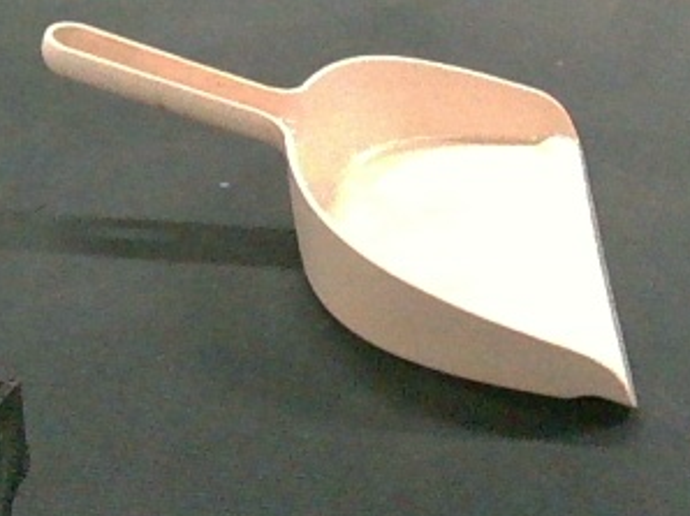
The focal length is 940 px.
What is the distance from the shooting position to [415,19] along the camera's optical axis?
0.749 metres

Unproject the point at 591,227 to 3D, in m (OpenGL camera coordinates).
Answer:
(0.128, 0.017, -0.480)

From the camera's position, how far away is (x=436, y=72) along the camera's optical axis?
0.559 m

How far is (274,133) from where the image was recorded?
0.443 metres

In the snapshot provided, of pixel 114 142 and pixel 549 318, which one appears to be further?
pixel 114 142

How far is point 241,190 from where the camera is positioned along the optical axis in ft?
1.681

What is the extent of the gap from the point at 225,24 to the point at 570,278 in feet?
1.331

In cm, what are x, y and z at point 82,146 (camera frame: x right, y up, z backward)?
(-15.7, 6.8, -54.9)

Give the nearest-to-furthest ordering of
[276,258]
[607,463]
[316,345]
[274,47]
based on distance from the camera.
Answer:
[607,463], [316,345], [276,258], [274,47]

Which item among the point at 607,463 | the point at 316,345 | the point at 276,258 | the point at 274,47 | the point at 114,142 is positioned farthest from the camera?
the point at 274,47

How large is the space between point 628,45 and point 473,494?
1.550 ft

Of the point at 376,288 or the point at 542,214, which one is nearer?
the point at 376,288

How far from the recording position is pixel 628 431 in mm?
375

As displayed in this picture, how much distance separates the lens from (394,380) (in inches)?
15.56

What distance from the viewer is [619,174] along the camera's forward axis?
21.18 inches

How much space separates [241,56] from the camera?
0.669 meters

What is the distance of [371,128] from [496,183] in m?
0.079

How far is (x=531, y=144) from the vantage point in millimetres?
554

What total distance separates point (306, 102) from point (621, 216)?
181 mm

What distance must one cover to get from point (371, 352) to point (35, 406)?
0.140 m

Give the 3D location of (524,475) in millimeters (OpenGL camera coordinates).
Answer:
(67, -81, -357)

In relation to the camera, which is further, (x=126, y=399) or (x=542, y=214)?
(x=542, y=214)

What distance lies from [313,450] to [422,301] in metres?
0.073
